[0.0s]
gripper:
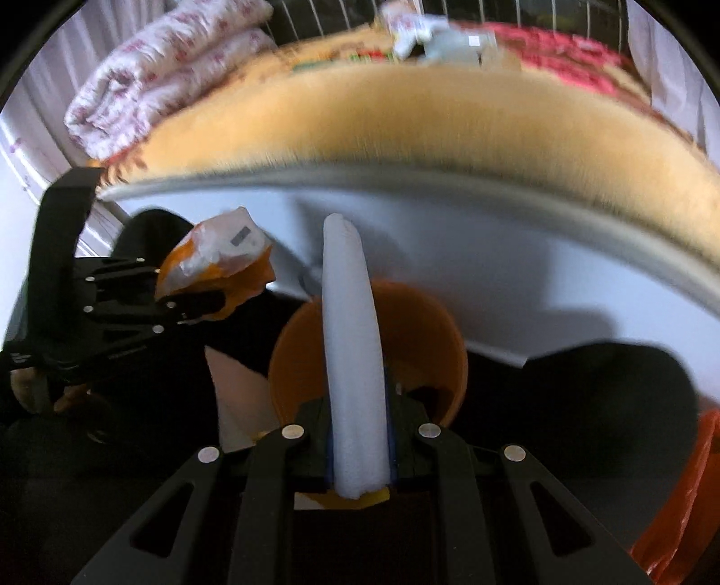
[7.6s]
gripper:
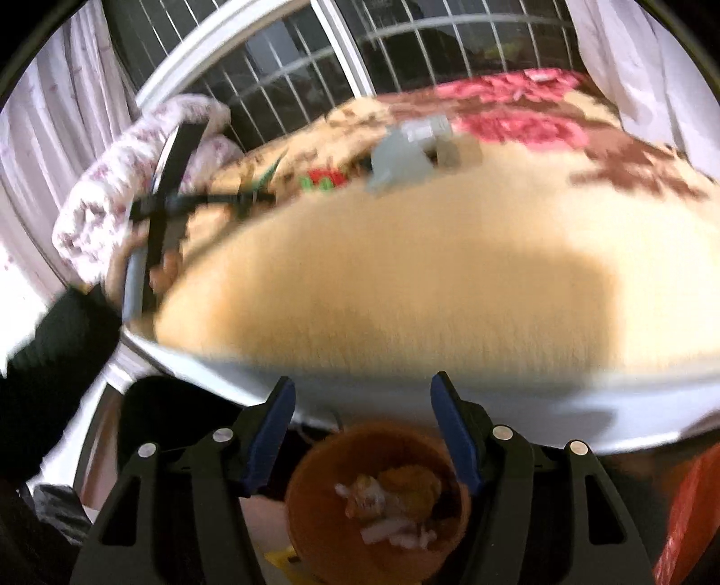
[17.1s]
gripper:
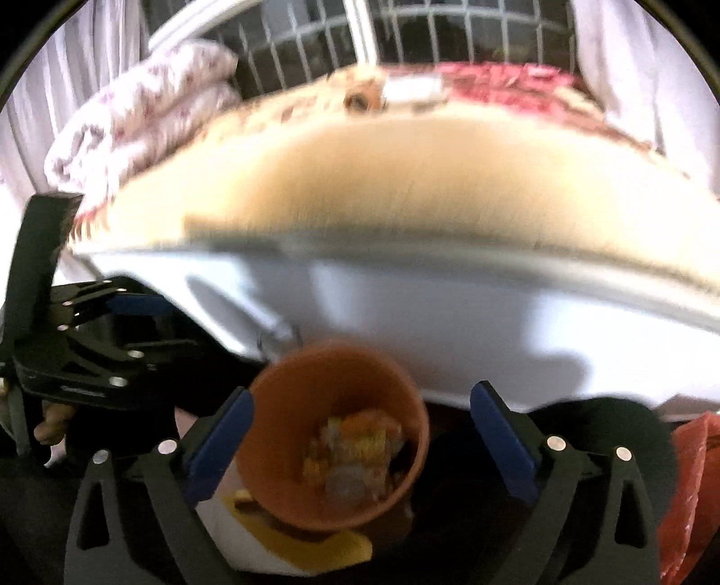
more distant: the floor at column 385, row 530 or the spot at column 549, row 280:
floor at column 385, row 530
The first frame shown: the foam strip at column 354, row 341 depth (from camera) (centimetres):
9.9
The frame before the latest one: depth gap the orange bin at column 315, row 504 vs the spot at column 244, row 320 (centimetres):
16.0
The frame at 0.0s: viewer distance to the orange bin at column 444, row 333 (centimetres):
33.0
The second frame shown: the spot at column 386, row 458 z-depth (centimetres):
42.5
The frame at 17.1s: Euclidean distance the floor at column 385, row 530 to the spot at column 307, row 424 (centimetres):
26.5
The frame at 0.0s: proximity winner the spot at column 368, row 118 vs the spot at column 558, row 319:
spot at column 368, row 118
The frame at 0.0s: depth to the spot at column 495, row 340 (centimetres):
40.4
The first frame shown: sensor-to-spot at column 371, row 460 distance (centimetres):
7.4
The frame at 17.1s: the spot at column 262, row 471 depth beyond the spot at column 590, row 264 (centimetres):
17.6
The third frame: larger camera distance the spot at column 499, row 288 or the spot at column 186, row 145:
spot at column 186, row 145
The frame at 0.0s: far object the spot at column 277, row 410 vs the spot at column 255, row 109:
spot at column 277, row 410
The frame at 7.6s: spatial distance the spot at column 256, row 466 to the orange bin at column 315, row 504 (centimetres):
37.1
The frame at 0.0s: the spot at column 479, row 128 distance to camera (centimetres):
12.3
